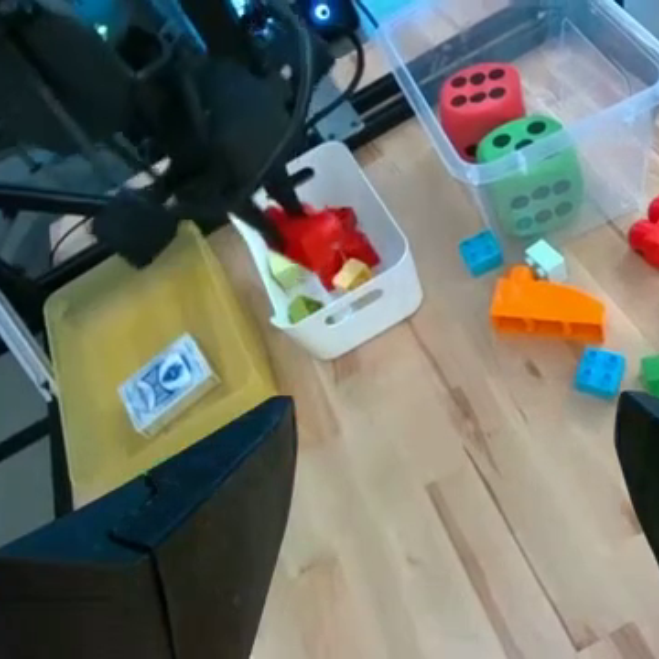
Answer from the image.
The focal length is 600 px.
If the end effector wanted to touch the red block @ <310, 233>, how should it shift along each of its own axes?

3.5 in left; 1.5 in down; 14.0 in forward

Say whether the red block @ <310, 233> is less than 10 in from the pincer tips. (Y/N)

N

